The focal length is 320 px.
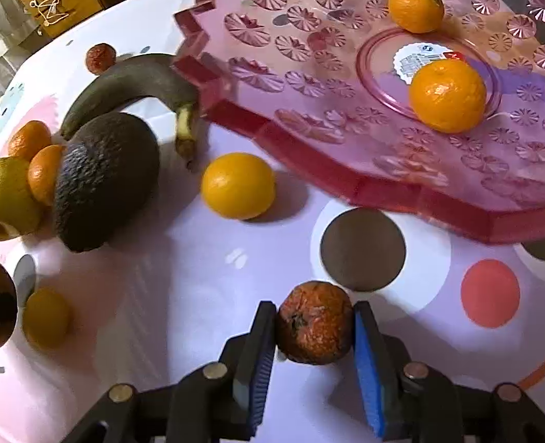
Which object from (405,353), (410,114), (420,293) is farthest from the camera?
(410,114)

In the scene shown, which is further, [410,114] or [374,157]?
[410,114]

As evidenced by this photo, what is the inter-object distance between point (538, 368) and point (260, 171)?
164 millimetres

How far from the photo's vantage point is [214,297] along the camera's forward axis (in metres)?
0.15

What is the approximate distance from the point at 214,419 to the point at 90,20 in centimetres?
48.9

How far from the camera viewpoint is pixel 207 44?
123mm

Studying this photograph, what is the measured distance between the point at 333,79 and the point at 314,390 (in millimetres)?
163

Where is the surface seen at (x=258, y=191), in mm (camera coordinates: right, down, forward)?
(-6, -13, 138)

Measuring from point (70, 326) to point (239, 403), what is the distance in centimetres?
15.6

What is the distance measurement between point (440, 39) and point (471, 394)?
0.22 meters

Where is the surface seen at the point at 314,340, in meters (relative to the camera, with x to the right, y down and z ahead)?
(0.013, 0.039, 0.099)

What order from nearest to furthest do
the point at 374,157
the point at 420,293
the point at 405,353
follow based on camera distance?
the point at 405,353
the point at 374,157
the point at 420,293

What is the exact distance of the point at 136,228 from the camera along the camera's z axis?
173mm

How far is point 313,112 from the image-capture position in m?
0.13

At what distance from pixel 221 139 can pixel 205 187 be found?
50 mm

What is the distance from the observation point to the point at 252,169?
0.452 feet

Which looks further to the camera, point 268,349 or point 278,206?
point 278,206

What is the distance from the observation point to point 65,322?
0.16 metres

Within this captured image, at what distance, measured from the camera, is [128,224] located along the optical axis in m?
0.17

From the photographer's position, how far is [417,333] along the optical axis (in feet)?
0.40

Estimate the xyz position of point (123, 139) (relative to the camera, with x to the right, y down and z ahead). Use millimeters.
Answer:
(-76, -41, 143)

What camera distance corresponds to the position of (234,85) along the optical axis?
0.11m
